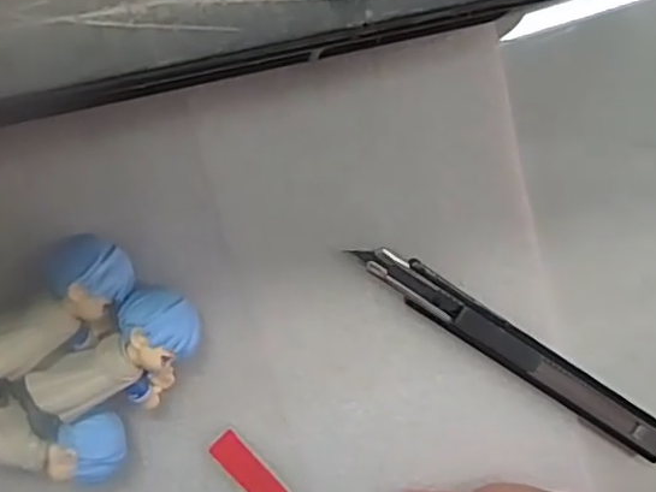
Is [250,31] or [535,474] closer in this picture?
[250,31]

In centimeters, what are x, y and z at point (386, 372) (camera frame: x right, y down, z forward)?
(2.2, 4.7, 27.4)

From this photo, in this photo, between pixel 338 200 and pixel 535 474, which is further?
pixel 535 474

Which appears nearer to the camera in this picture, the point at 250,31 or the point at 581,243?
the point at 250,31

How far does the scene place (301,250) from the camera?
26.3 cm

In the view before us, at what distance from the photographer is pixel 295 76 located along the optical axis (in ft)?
0.83

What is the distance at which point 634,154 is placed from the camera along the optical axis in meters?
0.28

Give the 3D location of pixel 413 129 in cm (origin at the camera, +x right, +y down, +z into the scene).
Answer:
(3.0, -4.1, 25.8)

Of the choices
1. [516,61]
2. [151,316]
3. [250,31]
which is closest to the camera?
[250,31]

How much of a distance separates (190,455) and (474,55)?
0.584 ft

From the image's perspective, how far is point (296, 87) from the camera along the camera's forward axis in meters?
0.25

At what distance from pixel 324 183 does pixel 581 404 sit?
0.13 m

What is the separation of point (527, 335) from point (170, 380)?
0.427ft

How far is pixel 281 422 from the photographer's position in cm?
27.6

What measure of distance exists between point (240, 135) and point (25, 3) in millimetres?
132

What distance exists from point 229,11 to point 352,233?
0.468 ft

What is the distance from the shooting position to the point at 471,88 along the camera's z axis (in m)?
0.26

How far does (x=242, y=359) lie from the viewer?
10.60 inches

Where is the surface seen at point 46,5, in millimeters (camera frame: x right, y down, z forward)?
(-49, -42, 124)

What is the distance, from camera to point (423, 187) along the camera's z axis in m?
0.26

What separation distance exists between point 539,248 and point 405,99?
7.5cm

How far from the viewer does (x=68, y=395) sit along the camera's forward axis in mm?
233

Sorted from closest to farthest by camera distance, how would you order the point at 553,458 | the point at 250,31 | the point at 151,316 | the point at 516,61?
the point at 250,31 → the point at 151,316 → the point at 516,61 → the point at 553,458
